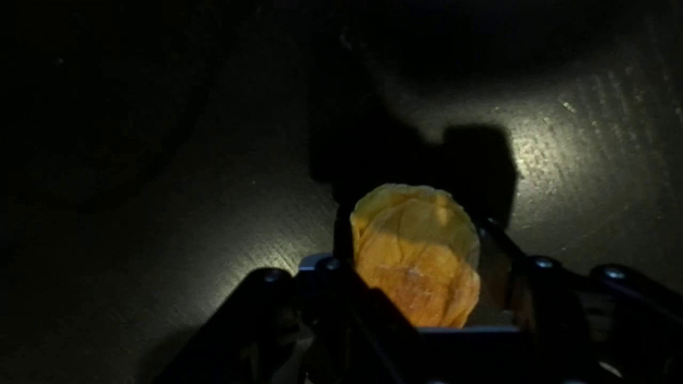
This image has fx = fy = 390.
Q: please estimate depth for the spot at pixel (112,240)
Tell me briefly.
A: Close to 17.0 centimeters.
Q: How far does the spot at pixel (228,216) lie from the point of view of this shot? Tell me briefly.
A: 16.4 centimeters from the camera.
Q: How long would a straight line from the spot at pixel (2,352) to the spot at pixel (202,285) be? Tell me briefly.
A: ~11.5 centimeters
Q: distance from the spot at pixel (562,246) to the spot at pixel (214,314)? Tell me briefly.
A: Approximately 14.2 centimeters.
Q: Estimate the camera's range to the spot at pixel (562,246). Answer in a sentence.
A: The camera is 16.6 centimeters from the spot at pixel (562,246).
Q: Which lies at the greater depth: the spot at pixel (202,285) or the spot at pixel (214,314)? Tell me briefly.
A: the spot at pixel (202,285)
